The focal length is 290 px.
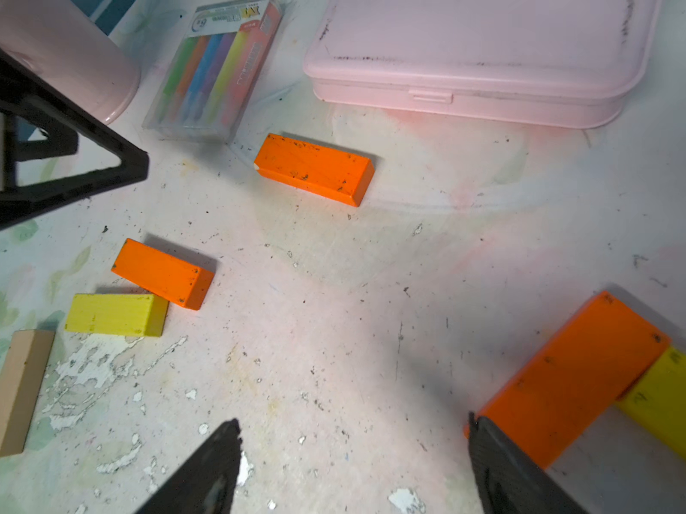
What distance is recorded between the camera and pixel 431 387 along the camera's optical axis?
151 mm

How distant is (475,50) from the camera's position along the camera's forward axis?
6.57 inches

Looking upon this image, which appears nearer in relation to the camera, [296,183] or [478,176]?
[478,176]

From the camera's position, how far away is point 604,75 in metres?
0.142

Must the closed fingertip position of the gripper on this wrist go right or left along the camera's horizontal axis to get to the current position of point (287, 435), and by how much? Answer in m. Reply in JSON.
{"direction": "left", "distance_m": 0.034}

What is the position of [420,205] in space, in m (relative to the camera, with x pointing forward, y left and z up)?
(0.186, -0.050, 0.030)

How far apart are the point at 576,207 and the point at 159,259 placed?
0.281m

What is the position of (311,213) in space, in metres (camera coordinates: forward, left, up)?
(0.213, 0.023, 0.029)

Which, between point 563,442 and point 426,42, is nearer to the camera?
point 563,442

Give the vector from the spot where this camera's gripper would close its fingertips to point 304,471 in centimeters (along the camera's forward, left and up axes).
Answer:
(6.5, 2.4, -5.8)

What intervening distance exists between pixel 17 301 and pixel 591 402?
0.468 metres

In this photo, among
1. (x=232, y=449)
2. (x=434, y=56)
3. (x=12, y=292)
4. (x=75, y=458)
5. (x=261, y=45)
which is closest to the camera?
(x=232, y=449)

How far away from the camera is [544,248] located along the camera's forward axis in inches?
6.09

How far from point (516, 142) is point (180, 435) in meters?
0.279

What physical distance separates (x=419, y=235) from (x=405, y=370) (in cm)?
7.5

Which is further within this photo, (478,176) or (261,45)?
(261,45)

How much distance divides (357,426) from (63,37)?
0.402 m

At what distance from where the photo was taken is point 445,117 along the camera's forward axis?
20.1 centimetres

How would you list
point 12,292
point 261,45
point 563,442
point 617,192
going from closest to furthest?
point 563,442 → point 617,192 → point 261,45 → point 12,292

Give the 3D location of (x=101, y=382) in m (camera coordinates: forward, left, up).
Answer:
(0.228, 0.191, -0.093)

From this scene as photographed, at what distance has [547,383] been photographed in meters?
0.123

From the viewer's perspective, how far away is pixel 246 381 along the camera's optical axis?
187 millimetres

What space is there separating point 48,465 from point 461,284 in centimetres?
32.5

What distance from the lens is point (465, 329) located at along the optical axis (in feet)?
0.508

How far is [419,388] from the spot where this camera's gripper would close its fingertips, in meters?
0.072

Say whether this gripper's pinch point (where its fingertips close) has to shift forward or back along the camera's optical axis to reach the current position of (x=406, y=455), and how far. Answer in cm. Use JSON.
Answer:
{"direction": "forward", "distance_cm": 5.2}

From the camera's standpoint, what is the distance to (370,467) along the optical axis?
0.488ft
